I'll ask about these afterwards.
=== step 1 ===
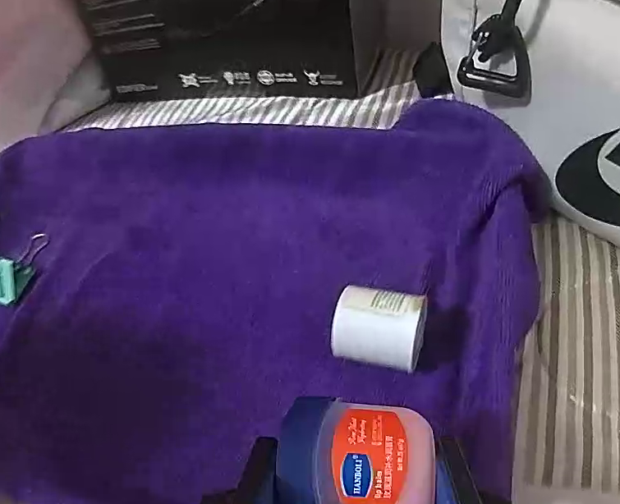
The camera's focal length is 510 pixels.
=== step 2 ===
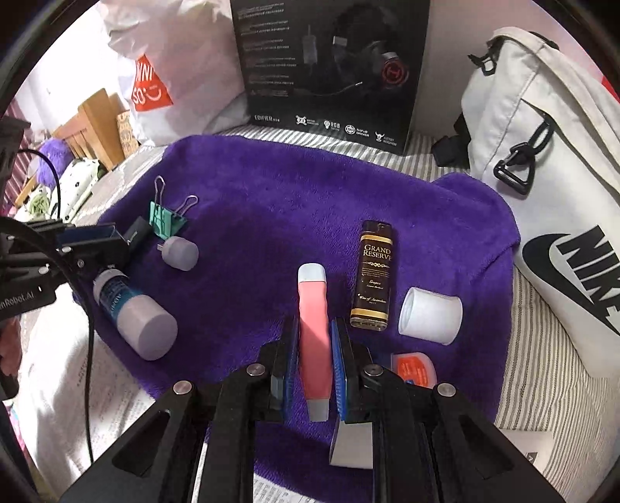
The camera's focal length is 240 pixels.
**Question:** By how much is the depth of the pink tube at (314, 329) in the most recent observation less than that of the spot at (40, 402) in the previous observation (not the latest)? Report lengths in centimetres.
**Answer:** 10.0

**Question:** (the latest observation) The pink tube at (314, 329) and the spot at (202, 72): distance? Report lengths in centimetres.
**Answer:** 30.4

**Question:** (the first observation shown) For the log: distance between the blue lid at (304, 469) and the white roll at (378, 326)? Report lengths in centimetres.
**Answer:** 8.8

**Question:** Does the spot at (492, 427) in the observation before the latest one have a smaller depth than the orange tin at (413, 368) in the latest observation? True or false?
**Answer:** false

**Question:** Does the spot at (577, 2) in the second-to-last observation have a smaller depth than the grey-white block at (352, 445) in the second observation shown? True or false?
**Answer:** false

